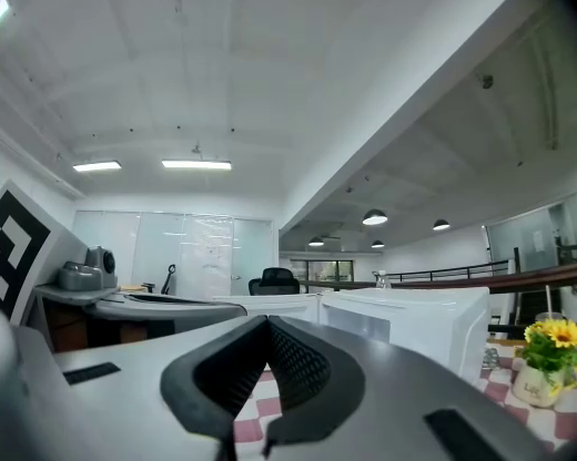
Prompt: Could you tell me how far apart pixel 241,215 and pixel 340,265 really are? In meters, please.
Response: 4.02

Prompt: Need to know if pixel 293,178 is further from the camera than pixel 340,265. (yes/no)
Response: No.

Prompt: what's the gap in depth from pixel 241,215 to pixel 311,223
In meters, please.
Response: 2.28

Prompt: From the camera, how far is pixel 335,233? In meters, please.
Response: 6.04

